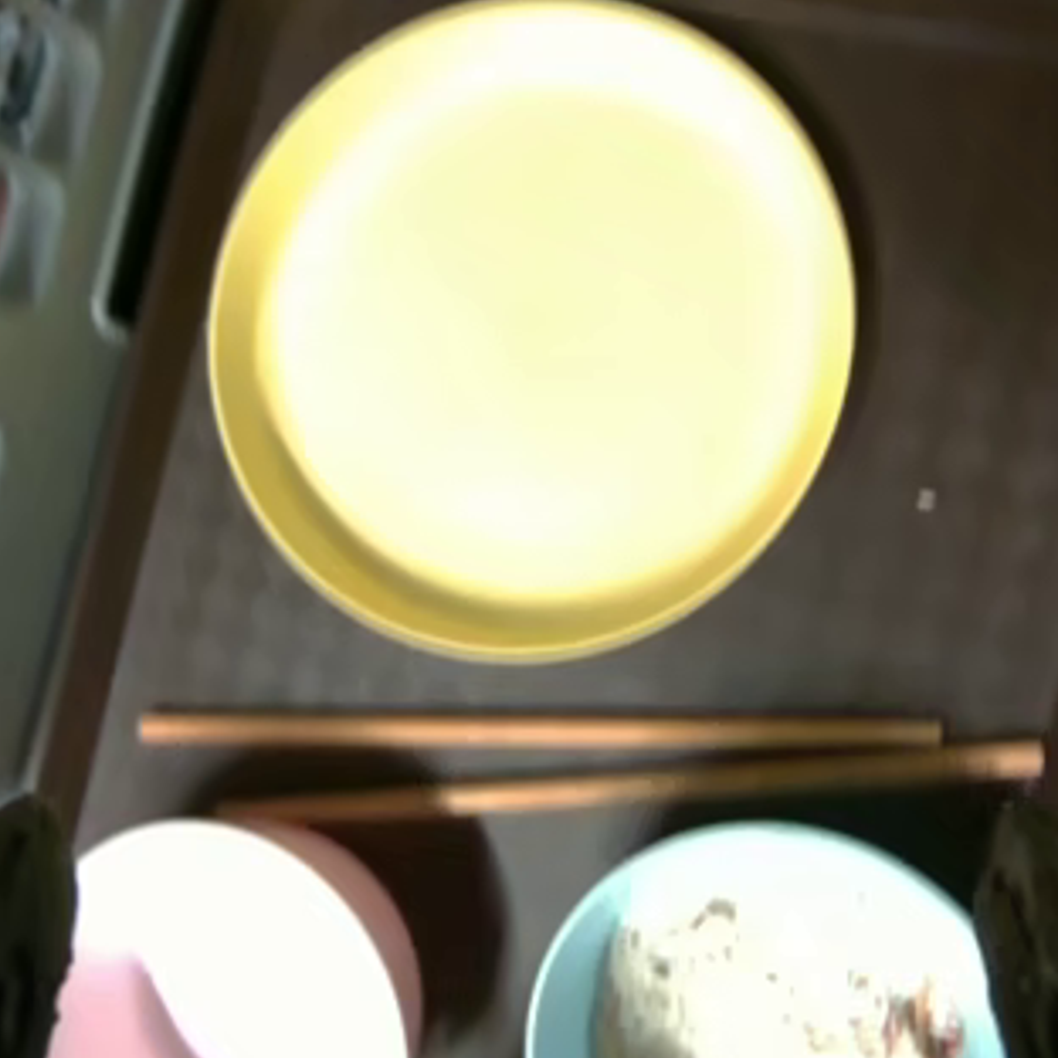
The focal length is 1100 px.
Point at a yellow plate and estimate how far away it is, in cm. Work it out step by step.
Pixel: (534, 344)
Endpoints: (211, 327), (849, 327)
Size in the image = 849 - 211 = 638 px
True size ~ 18.5 cm
Depth = focal length * true size / size in the image = 1100 * 18.5 / 638 = 31.9 cm
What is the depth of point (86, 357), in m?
0.331
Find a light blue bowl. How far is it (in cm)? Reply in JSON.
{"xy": [751, 859], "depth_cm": 30.1}
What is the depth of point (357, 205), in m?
0.336
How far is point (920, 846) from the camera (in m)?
0.294
